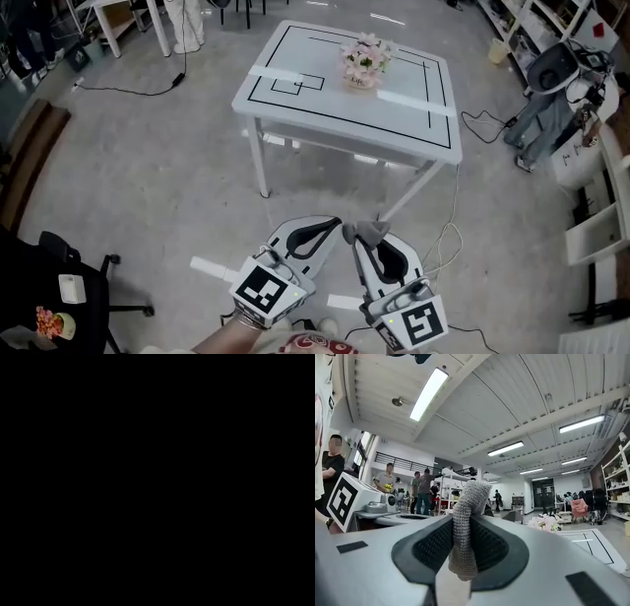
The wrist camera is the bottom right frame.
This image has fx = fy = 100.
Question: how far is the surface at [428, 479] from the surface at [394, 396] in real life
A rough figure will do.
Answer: 2.5 meters.

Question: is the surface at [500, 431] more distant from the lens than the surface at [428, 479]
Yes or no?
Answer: No.

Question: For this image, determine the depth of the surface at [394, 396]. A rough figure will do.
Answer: 1.3 meters.

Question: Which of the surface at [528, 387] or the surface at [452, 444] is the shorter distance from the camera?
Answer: The surface at [528, 387].

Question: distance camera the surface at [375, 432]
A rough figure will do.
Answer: 2.1 meters.

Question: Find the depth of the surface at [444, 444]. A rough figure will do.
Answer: 3.4 meters.

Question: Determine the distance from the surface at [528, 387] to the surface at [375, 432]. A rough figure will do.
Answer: 4.1 meters.

